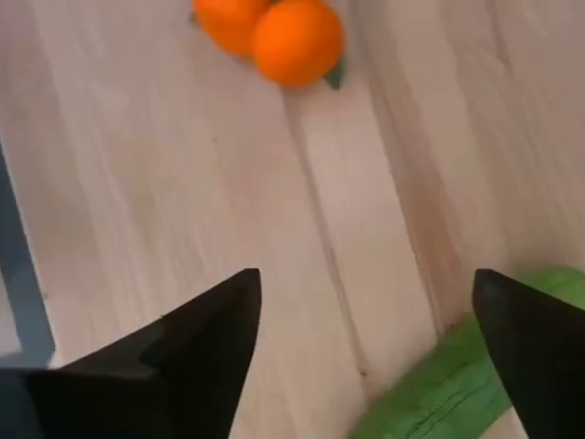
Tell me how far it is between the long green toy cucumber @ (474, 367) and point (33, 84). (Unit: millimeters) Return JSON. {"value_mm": 308}
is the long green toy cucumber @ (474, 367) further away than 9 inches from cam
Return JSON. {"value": false}
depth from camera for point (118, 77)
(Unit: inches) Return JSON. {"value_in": 10.0}
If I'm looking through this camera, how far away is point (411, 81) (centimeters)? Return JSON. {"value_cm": 20.5}
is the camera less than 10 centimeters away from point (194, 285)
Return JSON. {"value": false}
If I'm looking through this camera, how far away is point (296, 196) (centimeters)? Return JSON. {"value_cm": 22.4}
